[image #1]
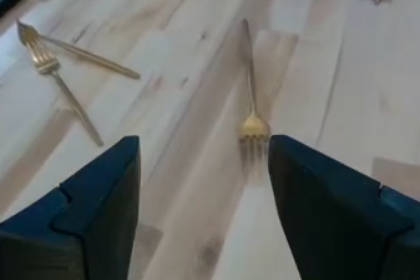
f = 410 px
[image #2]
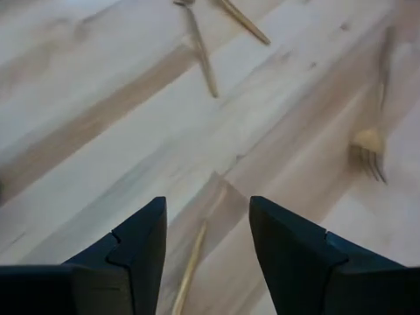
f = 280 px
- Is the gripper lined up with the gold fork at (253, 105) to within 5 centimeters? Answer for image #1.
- Nope
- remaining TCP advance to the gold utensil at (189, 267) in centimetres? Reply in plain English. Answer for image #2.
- That'd be 6.1 centimeters.
